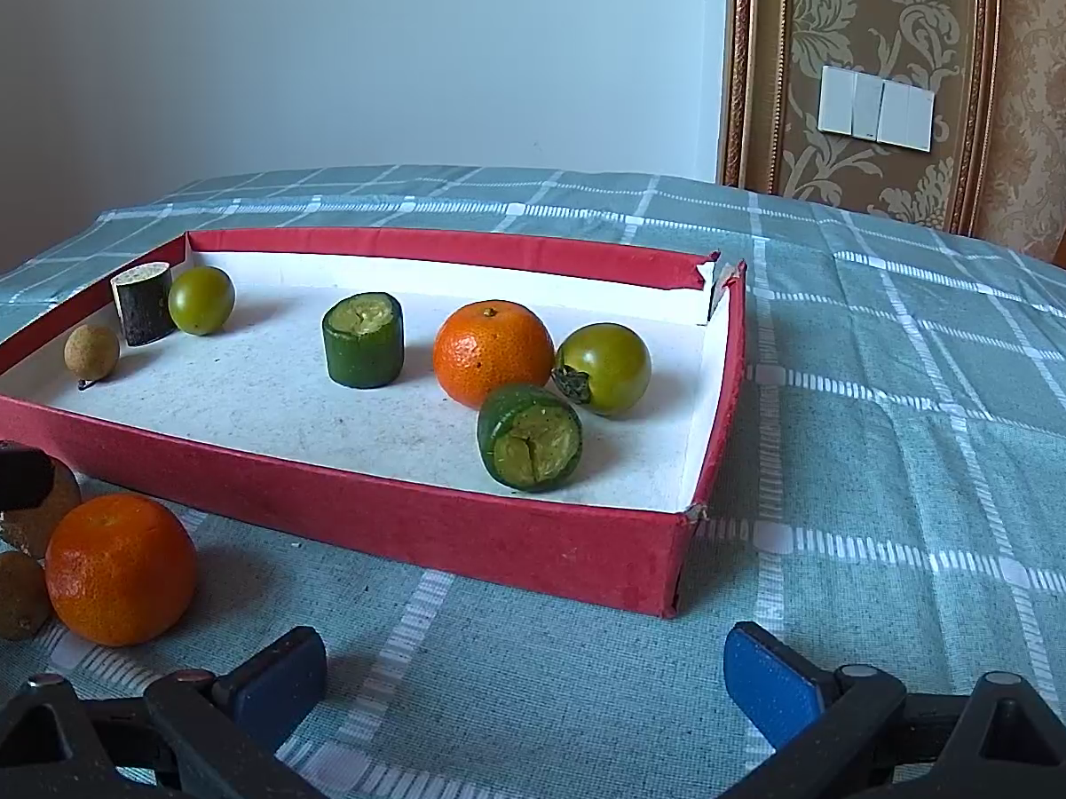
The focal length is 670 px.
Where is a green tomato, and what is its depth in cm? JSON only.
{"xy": [604, 359], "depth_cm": 22.0}
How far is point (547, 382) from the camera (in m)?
0.232
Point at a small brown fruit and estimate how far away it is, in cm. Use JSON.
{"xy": [11, 600], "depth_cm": 14.3}
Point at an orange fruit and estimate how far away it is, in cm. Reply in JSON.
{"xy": [121, 560], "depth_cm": 14.2}
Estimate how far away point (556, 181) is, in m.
0.545
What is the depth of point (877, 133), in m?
0.681
